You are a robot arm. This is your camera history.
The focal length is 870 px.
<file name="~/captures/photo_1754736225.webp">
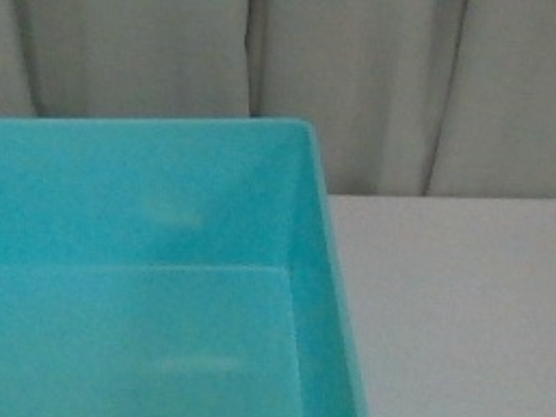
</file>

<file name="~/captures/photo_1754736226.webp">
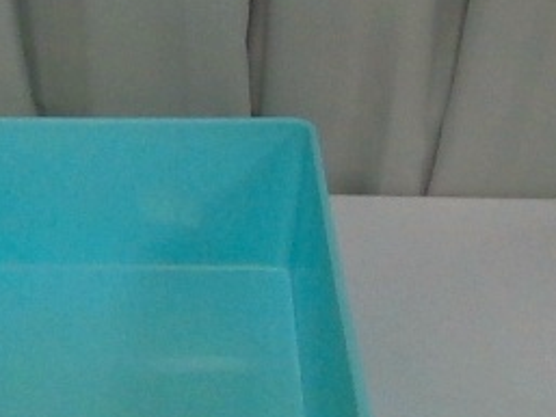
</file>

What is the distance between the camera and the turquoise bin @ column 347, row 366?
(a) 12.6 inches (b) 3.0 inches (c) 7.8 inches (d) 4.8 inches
(a)
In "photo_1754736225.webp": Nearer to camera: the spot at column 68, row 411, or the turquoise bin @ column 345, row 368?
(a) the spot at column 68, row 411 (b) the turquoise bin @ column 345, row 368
(b)
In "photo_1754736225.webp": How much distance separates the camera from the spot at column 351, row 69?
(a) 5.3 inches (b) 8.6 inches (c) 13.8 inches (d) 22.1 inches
(d)
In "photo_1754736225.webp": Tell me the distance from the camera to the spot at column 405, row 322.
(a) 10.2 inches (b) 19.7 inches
(b)
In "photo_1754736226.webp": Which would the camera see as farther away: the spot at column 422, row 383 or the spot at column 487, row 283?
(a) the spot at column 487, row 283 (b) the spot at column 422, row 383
(a)
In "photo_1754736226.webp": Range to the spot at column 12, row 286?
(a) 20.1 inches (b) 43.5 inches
(a)
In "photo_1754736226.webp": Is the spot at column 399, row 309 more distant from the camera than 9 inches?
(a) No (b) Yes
(b)
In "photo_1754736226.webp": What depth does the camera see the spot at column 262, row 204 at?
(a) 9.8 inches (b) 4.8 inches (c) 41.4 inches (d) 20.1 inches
(d)
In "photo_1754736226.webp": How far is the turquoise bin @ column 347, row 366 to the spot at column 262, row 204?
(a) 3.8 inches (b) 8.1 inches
(b)
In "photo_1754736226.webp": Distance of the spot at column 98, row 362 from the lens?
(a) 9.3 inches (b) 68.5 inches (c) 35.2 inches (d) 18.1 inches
(d)
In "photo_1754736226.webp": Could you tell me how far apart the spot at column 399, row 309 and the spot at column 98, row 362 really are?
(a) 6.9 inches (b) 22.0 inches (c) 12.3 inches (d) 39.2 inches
(a)
